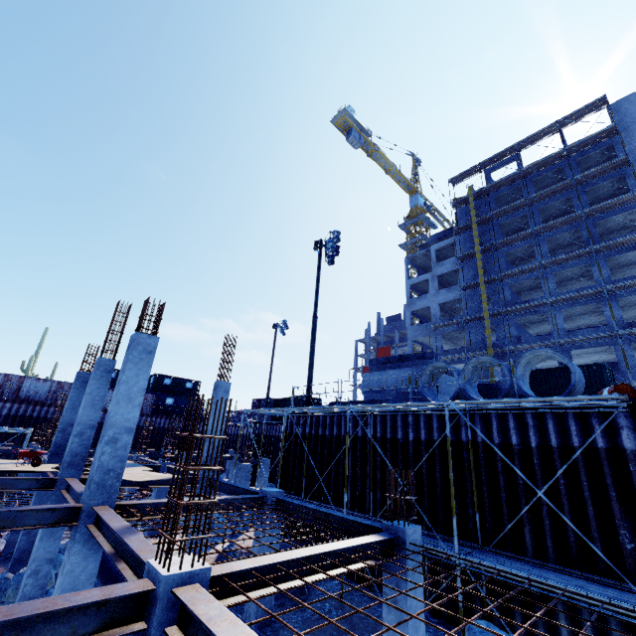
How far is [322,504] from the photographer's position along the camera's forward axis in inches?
548

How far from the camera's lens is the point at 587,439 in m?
8.48

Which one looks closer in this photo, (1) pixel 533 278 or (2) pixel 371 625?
(2) pixel 371 625

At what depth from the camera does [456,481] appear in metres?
10.4

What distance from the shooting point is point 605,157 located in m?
33.2

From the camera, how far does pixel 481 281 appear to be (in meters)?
34.2

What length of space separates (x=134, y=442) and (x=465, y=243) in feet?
145

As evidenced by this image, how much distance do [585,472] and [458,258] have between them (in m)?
33.8

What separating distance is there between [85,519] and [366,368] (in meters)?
69.2

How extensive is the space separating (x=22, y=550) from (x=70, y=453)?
252 inches

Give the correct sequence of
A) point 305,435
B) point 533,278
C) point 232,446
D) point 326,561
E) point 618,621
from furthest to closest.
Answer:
point 232,446 > point 533,278 > point 305,435 > point 618,621 > point 326,561

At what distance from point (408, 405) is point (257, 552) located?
6.75 meters

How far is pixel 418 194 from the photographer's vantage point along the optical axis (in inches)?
2514

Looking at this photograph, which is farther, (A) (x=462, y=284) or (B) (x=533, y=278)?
(A) (x=462, y=284)

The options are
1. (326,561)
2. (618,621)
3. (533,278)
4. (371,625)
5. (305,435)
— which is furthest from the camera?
(533,278)

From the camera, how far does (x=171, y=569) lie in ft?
12.6

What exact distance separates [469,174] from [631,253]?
20138mm

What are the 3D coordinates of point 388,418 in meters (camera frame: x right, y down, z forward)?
(2.85, 4.11, 12.95)

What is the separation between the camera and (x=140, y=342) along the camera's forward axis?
8617 millimetres

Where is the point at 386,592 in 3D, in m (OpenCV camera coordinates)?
(1.42, 5.74, 6.65)

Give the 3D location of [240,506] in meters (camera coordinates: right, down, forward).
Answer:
(-2.18, 5.33, 9.00)

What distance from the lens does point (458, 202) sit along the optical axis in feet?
134
